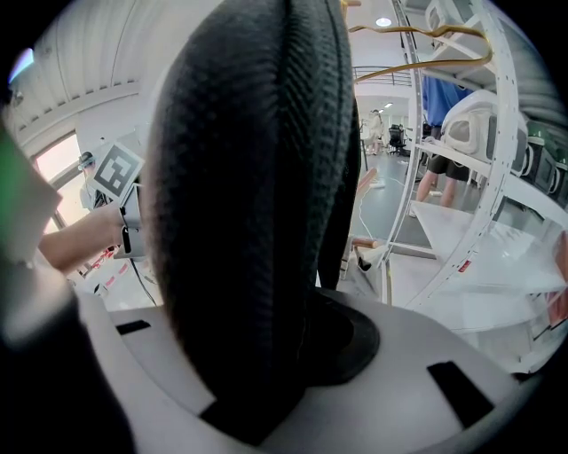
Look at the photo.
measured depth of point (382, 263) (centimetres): 96
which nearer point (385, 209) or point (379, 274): point (379, 274)
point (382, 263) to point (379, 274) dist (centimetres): 9
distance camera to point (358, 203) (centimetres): 142
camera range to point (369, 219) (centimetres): 118
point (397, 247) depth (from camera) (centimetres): 89
